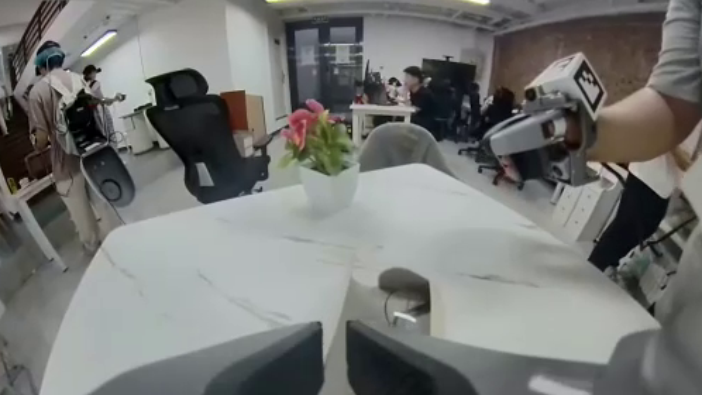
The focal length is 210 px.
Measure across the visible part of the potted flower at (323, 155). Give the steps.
True size ~ 9.0 cm
Endpoints: (298, 173), (350, 137)
Size in the image = sqrt((350 - 298)**2 + (173 - 137)**2) = 63 px
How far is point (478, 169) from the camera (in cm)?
248.3
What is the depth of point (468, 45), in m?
3.501
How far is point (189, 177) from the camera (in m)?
1.211
